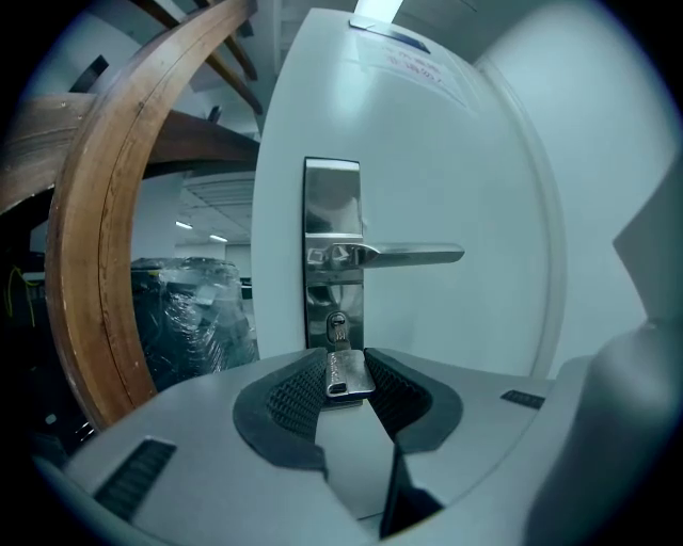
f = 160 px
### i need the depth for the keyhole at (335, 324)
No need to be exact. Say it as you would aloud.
seventeen centimetres

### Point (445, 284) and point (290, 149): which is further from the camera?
point (445, 284)

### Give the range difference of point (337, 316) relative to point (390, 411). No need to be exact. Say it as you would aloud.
ten centimetres

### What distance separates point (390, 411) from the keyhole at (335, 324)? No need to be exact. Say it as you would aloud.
eleven centimetres

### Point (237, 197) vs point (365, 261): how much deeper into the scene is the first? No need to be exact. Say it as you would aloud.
two hundred twenty-four centimetres

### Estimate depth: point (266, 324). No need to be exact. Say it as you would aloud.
sixteen centimetres

